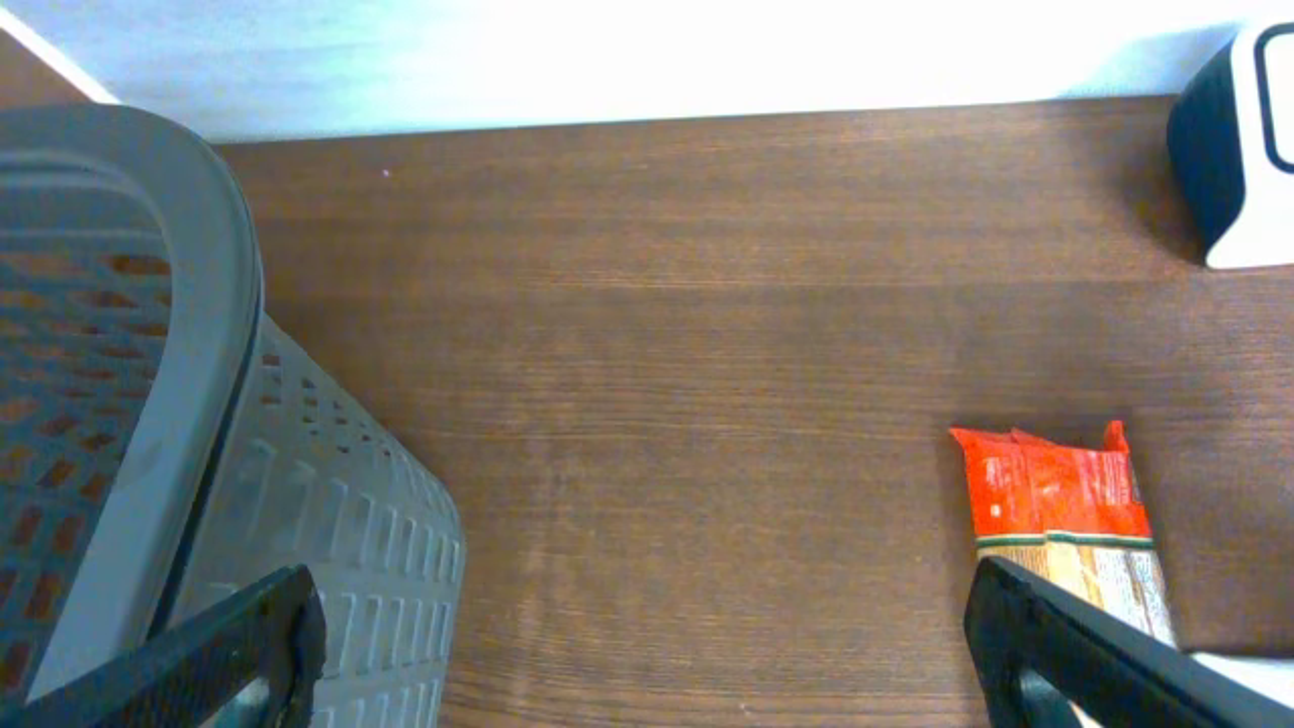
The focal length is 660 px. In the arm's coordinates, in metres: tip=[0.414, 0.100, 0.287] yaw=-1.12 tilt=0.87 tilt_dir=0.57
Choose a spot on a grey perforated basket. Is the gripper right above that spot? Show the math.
Grey perforated basket: pixel (199, 466)
Going straight down, the gripper lands at: (715, 637)
Error right in the picture ≈ -0.099 m
Error up in the picture ≈ 0.027 m
Picture right, in the arm's axes = (cos(yaw), sin(yaw)) = (cos(-1.12), sin(-1.12)) = (0.436, -0.900)
Picture up, in the arm's axes = (-sin(yaw), cos(yaw)) = (0.900, 0.436)
Move = error right × picture right + error up × picture up = -0.099 × (0.436, -0.900) + 0.027 × (0.900, 0.436) = (-0.019, 0.101) m
New position = tip + move = (0.414, 0.100) + (-0.019, 0.101) = (0.395, 0.201) m
Length of the move = √((-0.019)² + 0.101²) = 0.103 m
Lined up (within 0.02 m)? 0.103 ≥ 0.02, so no
